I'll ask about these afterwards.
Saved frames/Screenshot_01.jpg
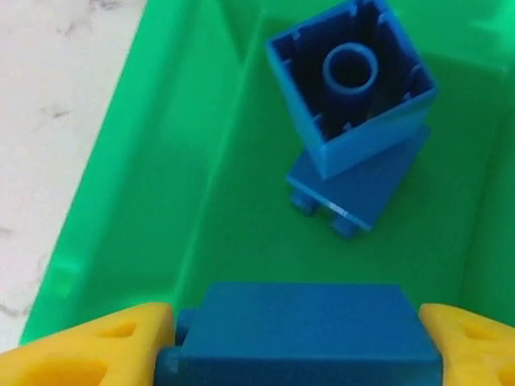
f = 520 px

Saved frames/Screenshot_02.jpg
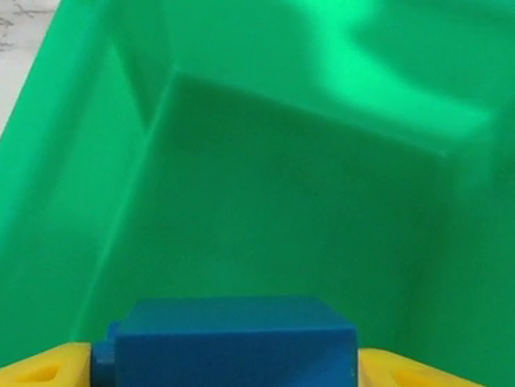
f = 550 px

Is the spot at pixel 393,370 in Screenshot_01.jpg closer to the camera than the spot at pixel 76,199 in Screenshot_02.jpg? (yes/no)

yes

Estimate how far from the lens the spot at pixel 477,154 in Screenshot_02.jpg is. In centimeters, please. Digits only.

16.8

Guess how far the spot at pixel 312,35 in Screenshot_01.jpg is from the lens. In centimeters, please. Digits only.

12.9

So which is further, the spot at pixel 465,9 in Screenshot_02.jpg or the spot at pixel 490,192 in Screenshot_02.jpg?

spot at pixel 490,192 in Screenshot_02.jpg

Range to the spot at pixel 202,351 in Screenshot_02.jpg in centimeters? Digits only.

8.5

